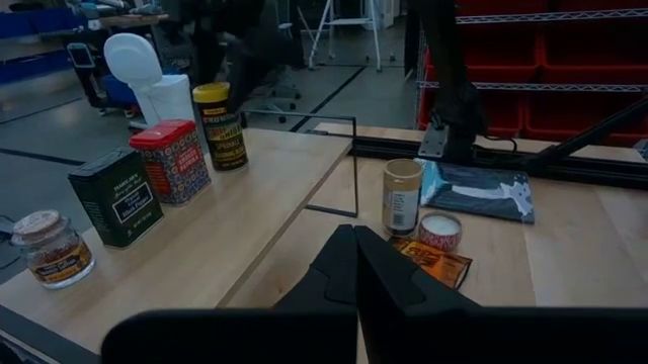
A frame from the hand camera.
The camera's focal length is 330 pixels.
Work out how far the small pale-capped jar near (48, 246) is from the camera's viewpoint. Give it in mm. Around 262mm
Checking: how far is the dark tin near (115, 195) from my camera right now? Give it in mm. Around 297mm
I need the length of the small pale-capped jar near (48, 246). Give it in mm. Around 66mm
